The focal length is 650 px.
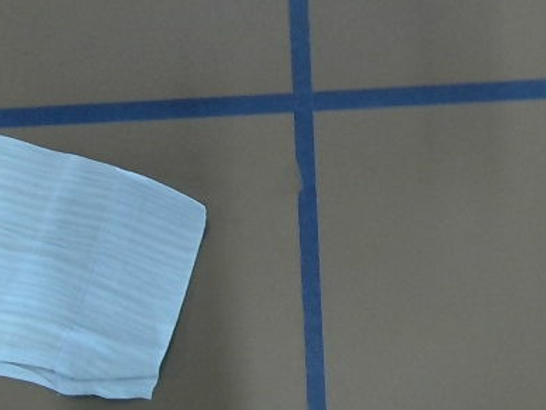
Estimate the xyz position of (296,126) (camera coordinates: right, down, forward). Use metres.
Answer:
(0.012, -0.040, 0.334)

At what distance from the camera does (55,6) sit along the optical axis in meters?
0.342

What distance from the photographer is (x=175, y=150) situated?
1.110 ft

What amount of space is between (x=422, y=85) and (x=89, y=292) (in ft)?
0.659

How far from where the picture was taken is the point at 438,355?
329mm

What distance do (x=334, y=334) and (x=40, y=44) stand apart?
0.212 m

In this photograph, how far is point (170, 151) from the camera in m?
0.338

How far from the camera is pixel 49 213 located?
0.342 meters

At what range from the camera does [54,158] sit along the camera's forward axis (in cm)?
34.1

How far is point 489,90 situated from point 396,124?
0.050 meters

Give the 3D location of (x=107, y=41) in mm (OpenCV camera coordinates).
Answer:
(-84, -83, 341)

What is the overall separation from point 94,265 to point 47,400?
77 millimetres

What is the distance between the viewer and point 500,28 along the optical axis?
1.074 ft

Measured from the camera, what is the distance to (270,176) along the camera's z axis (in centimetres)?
33.5

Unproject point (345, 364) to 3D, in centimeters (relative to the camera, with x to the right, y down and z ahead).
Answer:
(3.8, 8.2, 33.2)

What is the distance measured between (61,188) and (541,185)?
9.66 inches

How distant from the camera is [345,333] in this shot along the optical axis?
1.089 feet
